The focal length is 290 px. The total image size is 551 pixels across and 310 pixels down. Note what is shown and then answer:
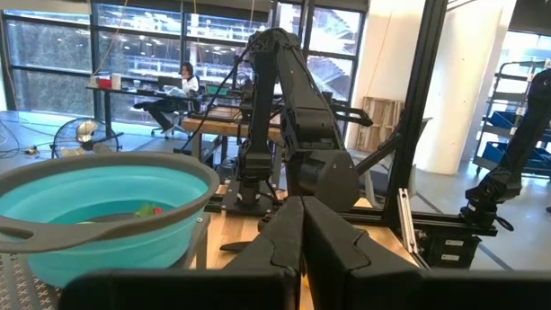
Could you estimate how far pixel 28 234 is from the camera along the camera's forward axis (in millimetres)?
193

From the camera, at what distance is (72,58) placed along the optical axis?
3.946 m

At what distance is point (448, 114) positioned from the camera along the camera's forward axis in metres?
3.638

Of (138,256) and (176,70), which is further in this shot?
(176,70)

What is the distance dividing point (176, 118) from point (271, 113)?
3357 millimetres

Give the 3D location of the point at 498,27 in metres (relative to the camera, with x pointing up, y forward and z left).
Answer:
(1.544, 3.468, -2.699)

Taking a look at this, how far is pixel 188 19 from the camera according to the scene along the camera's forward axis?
3738mm

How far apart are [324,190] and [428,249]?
528 millimetres

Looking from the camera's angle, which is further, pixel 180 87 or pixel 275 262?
pixel 180 87

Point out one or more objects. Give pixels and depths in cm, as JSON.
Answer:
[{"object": "bowl", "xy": [97, 206], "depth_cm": 34.2}]

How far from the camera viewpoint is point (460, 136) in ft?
11.975

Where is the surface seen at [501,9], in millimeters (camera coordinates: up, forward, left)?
(1696, 3342, -2629)

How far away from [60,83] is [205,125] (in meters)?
3.396

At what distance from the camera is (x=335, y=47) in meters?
3.896

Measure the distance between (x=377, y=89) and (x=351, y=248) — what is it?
13.668 ft

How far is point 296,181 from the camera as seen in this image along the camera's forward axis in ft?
1.402

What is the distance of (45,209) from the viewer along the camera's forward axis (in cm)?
29.2
